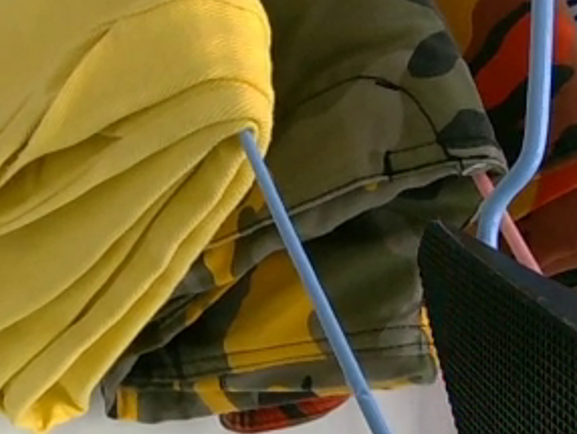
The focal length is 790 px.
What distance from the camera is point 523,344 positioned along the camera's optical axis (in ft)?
0.355

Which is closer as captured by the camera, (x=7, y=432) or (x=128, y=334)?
(x=128, y=334)

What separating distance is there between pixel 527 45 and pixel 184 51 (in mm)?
188

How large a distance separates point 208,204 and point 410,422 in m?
0.421

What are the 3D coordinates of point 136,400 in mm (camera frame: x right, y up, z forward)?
(-85, -102, 441)

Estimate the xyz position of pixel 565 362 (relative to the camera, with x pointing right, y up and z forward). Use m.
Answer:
(0.032, -0.016, 0.097)

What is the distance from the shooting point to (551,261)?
333 mm

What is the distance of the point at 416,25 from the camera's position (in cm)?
29.3

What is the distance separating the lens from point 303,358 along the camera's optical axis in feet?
1.137

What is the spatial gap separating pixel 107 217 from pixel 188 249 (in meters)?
0.030

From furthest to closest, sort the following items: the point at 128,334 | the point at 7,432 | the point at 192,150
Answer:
the point at 7,432, the point at 128,334, the point at 192,150

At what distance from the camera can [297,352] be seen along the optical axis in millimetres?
348

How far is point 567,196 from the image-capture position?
12.86 inches

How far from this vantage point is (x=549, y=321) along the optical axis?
0.331 ft

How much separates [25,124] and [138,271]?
6.7cm

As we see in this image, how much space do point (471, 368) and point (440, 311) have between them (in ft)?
0.050

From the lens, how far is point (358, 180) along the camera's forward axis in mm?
279

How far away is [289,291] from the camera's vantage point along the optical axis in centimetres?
34.1

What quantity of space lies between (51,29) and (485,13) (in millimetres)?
212

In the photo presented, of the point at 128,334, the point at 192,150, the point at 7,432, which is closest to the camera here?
the point at 192,150

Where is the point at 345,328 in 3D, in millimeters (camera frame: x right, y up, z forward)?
(21, -43, 318)

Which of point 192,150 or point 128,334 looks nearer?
point 192,150
